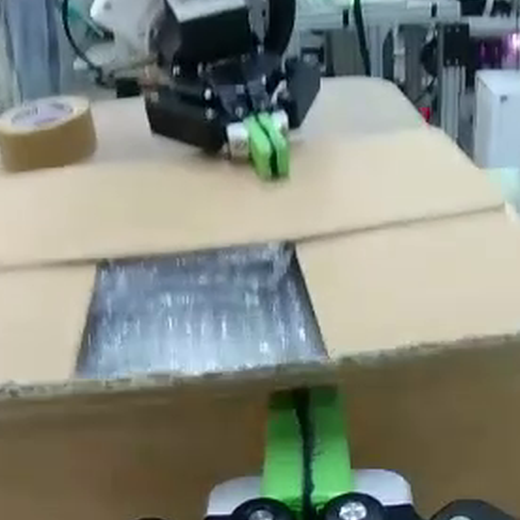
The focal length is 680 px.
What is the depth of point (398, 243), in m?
0.337
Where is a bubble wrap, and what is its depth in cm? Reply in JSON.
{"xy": [221, 311], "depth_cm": 30.2}
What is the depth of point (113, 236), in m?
0.366
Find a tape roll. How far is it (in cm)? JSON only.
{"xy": [46, 132], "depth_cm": 70.2}
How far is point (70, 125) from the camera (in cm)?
71.8
